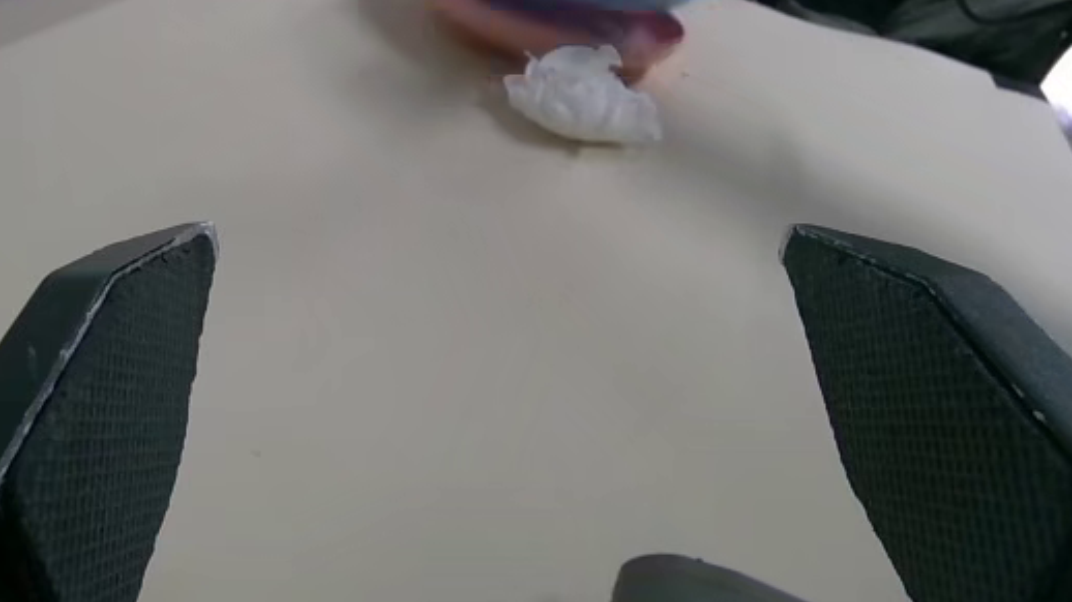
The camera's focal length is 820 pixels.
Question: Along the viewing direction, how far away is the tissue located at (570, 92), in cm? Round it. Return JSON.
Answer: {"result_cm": 42}

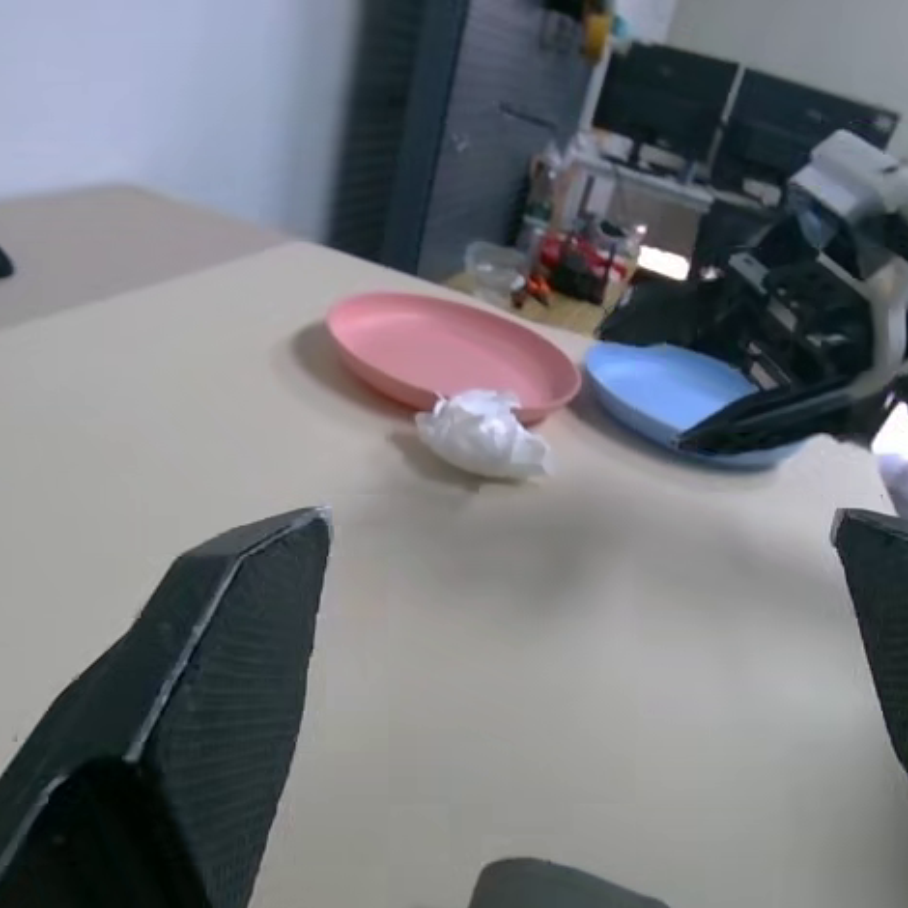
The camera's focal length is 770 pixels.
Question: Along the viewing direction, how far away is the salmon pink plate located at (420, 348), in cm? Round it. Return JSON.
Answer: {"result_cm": 59}

